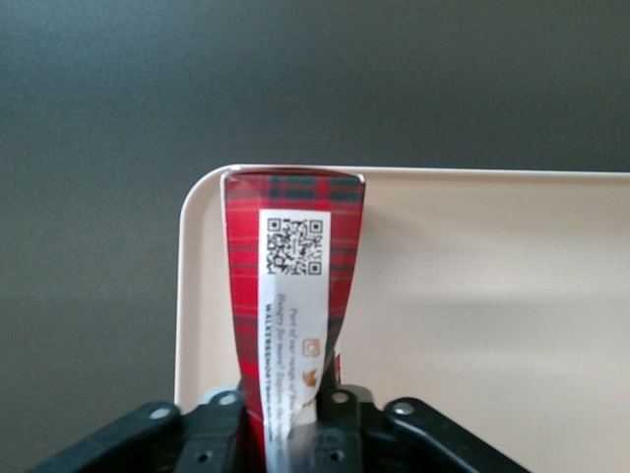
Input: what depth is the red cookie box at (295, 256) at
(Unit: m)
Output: 0.099 m.
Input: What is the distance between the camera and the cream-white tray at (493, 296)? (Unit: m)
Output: 0.237 m.
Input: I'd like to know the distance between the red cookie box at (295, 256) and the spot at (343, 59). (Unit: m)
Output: 0.193 m.
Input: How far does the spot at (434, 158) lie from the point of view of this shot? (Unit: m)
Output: 0.243 m.
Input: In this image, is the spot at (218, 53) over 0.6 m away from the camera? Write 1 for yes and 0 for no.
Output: 0
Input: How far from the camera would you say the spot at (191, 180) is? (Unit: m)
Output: 0.239 m.
